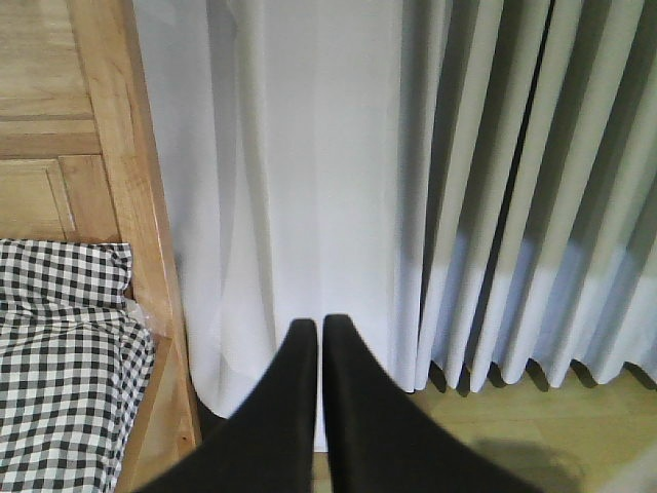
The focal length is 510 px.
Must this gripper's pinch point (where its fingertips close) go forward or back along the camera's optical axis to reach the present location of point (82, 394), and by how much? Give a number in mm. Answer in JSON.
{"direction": "forward", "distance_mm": 488}

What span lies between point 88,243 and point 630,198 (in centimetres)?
99.8

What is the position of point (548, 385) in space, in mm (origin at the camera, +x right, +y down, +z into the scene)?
(565, 392, 1265)

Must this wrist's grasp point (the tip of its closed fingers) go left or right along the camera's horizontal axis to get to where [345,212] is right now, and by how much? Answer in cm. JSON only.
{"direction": "right", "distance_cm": 4.8}

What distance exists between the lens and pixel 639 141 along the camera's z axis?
98.5 centimetres

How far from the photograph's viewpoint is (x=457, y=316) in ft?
3.672

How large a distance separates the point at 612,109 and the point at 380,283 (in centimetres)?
59.6

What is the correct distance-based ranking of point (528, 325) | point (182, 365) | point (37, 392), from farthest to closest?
1. point (528, 325)
2. point (182, 365)
3. point (37, 392)

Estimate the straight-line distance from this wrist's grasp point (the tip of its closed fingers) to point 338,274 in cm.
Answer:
77.9

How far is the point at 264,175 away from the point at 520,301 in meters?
0.658

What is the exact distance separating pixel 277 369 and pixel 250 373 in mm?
970

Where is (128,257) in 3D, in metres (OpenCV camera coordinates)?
(-0.280, 0.046, 0.751)

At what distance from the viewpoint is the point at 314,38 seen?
79.6 centimetres

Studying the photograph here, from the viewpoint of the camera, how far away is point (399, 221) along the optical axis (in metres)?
1.045

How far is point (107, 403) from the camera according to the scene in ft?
2.013

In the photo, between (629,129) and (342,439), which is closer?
(342,439)

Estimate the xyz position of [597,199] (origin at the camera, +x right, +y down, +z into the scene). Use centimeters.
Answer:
(59.1, -5.6, 108.9)

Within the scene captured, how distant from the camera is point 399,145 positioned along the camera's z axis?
888mm

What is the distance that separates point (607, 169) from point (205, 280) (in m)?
0.840

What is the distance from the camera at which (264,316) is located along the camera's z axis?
37.78 inches

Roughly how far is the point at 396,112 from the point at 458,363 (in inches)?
24.87

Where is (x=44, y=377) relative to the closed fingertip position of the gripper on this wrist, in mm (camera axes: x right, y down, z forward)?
(-331, 152, 497)

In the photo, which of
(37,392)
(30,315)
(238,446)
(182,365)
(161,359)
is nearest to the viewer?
(238,446)

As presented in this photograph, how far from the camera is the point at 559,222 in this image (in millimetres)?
1002

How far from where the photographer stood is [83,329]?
0.685 m

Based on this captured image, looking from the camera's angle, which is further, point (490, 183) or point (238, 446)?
point (490, 183)

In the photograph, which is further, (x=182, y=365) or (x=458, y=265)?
(x=458, y=265)
